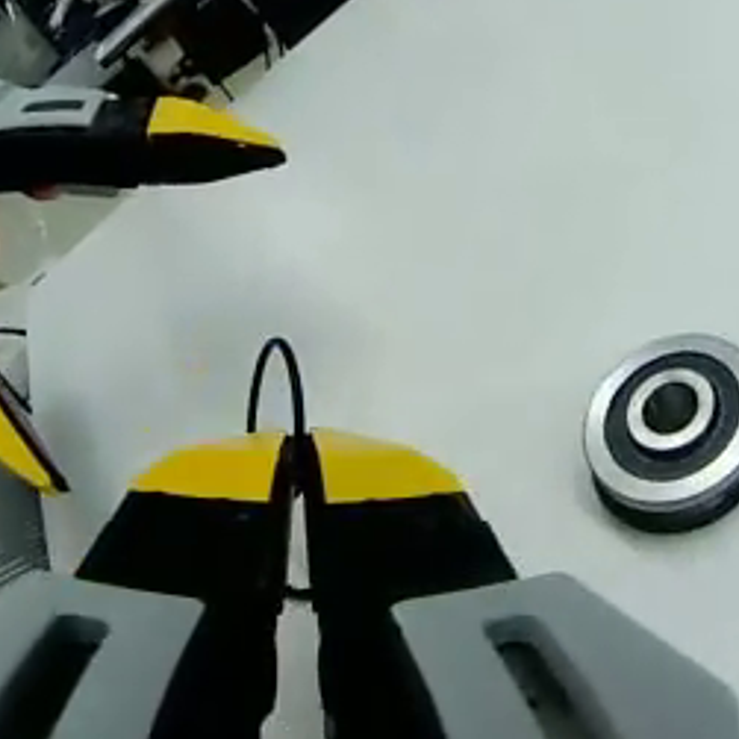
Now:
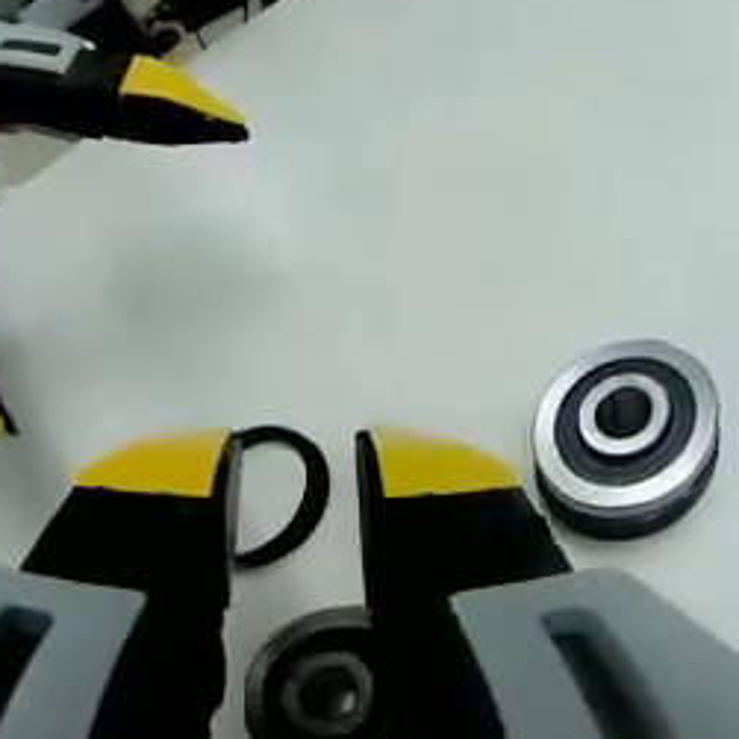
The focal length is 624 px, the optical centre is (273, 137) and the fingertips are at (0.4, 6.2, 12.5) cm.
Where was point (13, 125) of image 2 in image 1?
[48, 189]
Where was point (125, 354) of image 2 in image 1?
[182, 405]
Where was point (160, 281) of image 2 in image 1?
[211, 328]
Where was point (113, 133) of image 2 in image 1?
[148, 180]
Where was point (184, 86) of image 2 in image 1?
[212, 119]
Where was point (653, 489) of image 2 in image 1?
[702, 482]
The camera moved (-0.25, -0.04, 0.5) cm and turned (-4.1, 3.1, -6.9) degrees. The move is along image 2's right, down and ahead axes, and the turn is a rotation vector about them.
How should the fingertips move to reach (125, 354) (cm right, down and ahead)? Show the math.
In image 1: (182, 405)
Lens distortion: too large to triangulate
Estimated depth: about 24.1 cm
Right of the camera: about -6.1 cm
Down from the camera: about 9.0 cm
Offset = (right, down, depth) - fingertips = (-6.1, 9.0, 24.1) - (0.4, 6.2, 12.5) = (-6.5, 2.8, 11.6) cm
Between the fingers? no
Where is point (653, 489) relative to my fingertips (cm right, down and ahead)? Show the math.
In image 1: (702, 482)
Lens distortion: too large to triangulate
Estimated depth: about 9.0 cm
Right of the camera: about 7.4 cm
Down from the camera: about 6.8 cm
Offset = (right, down, depth) - fingertips = (7.4, 6.8, 9.0) - (0.4, 6.2, 12.5) = (7.0, 0.6, -3.5) cm
Between the fingers? no
